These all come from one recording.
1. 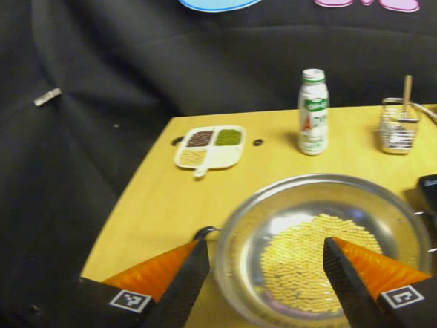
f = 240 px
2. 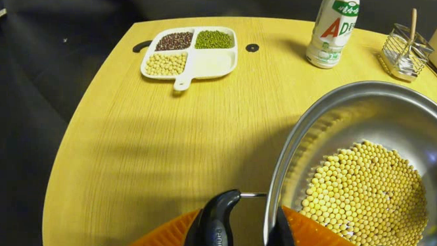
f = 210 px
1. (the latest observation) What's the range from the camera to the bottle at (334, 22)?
approximately 0.251 meters
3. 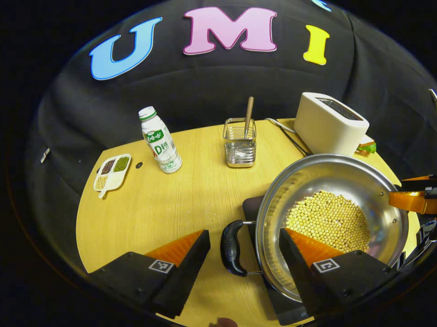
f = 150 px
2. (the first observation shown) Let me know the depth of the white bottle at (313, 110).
approximately 0.414 meters
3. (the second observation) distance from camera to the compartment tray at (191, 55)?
approximately 0.326 meters
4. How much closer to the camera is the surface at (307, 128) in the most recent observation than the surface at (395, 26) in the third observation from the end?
0.070 meters
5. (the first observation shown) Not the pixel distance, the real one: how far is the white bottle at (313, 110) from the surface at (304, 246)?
approximately 0.281 meters
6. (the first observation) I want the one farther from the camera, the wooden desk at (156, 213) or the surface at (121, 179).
the surface at (121, 179)
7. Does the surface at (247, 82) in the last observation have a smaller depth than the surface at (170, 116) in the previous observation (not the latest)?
no
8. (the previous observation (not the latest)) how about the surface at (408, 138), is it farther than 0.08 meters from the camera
yes
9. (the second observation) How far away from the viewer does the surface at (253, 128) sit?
approximately 0.260 meters
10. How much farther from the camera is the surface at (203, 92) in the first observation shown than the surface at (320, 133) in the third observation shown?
0.403 meters
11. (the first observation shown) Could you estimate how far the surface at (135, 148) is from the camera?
approximately 0.891 meters
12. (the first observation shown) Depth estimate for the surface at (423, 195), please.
approximately 0.273 meters
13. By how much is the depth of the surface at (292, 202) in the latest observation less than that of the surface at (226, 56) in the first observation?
0.439 meters
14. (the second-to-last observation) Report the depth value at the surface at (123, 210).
approximately 0.198 meters
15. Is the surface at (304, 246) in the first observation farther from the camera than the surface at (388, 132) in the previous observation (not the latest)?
yes
